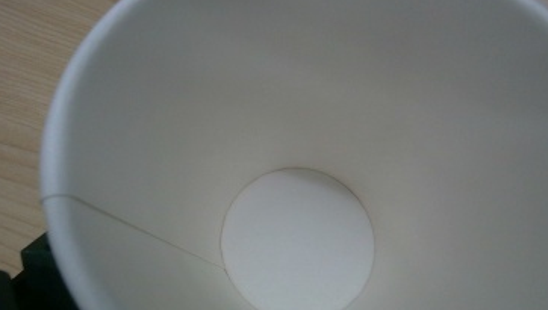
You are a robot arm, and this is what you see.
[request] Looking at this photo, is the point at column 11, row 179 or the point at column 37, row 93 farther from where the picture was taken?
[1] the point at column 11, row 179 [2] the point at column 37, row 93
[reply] 2
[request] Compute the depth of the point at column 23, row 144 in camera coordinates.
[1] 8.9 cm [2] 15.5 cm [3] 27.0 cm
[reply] 2
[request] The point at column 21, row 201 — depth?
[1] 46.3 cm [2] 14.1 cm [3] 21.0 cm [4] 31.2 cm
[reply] 2
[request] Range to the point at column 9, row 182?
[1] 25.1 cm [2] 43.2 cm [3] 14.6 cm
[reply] 3
